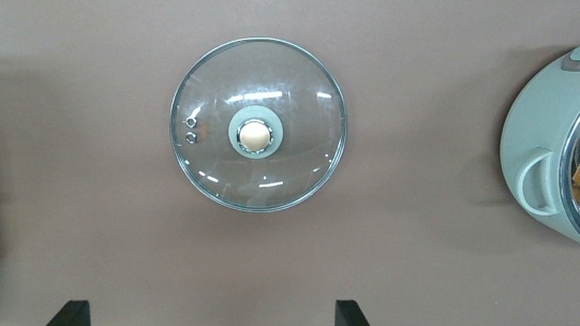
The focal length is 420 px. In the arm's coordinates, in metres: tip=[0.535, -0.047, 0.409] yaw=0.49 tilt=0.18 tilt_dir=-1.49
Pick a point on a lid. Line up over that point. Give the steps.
Lid: pixel (259, 113)
Where the gripper would land: (253, 128)
Offset right in the picture ≈ 0.008 m
Offset up in the picture ≈ 0.015 m
Picture right, in the arm's axes = (cos(yaw), sin(yaw)) = (cos(0.49), sin(0.49)) = (0.882, 0.471)
Picture up, in the arm's axes = (-sin(yaw), cos(yaw)) = (-0.471, 0.882)
Move = offset right × picture right + offset up × picture up = 0.008 × (0.882, 0.471) + 0.015 × (-0.471, 0.882) = (0.000, 0.017) m
New position = tip + move = (0.535, -0.047) + (0.000, 0.017) = (0.535, -0.030) m
Distance to move = √(0.000² + 0.017²) = 0.017 m
Lined up to begin with (within 0.02 m)? 0.017 < 0.02, so yes
